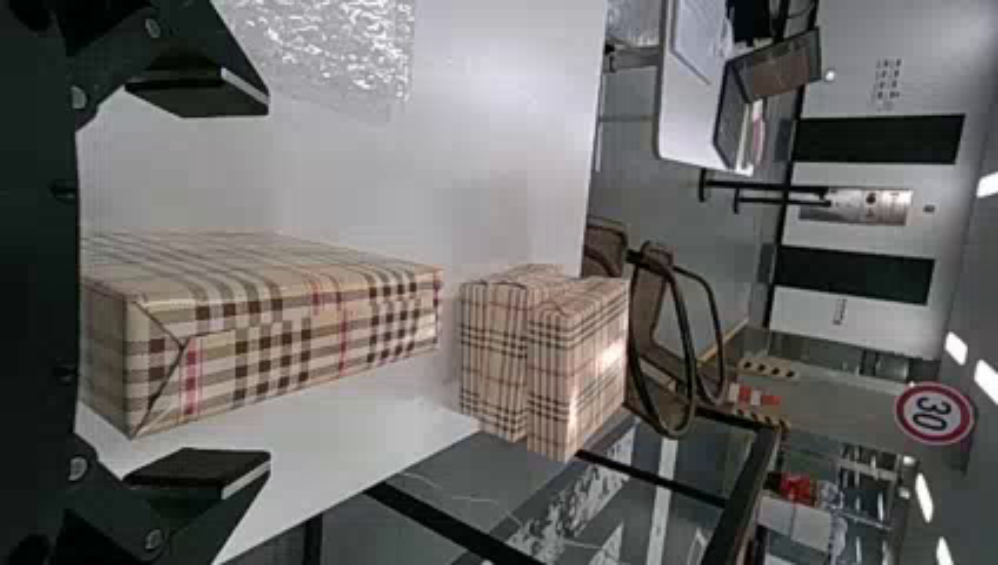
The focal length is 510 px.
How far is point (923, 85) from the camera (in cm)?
743.4
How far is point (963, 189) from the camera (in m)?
7.33
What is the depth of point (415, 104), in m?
0.30
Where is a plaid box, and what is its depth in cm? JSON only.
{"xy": [577, 323], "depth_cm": 31.7}
